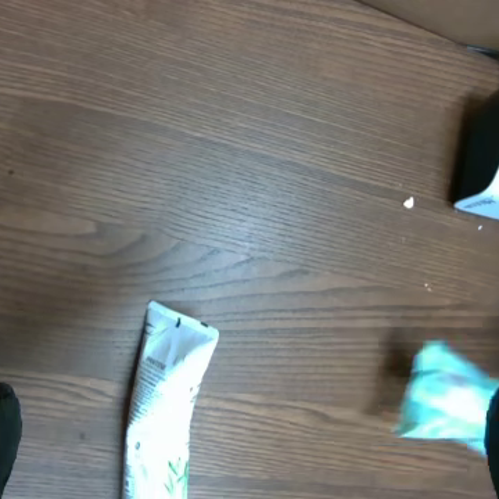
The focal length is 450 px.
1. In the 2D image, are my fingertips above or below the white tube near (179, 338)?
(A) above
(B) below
(B)
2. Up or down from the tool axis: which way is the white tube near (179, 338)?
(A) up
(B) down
(B)
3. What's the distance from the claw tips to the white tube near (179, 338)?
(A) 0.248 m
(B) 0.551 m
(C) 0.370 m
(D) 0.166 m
(A)
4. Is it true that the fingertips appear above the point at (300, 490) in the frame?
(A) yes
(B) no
(A)
